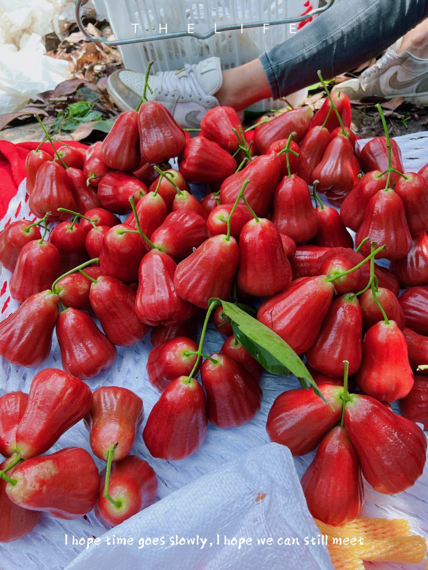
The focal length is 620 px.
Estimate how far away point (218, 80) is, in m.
1.187
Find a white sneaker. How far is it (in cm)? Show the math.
Pixel: (172, 89)
Edges: (107, 90), (218, 88)
Size in the image = sqrt((218 - 107)^2 + (90 - 88)^2) = 111 px
Actual size: about 21.9 cm
Distance = focal length * actual size / size in the image = 620 * 21.9 / 111 = 122.3 cm
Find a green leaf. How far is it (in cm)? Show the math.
Pixel: (267, 346)
Edges: (210, 300), (323, 398)
Size in the image = sqrt((323 - 210)^2 + (398 - 300)^2) = 150 px
Actual size: about 14.0 cm
Distance = focal length * actual size / size in the image = 620 * 14.0 / 150 = 57.9 cm
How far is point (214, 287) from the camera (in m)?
0.661
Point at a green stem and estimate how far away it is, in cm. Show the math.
Pixel: (374, 284)
Edges: (370, 241), (385, 324)
Size in the image = sqrt((385 - 370)^2 + (324 - 241)^2) = 84 px
Actual size: about 8.5 cm
Distance = focal length * actual size / size in the image = 620 * 8.5 / 84 = 62.7 cm
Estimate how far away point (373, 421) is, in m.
0.587
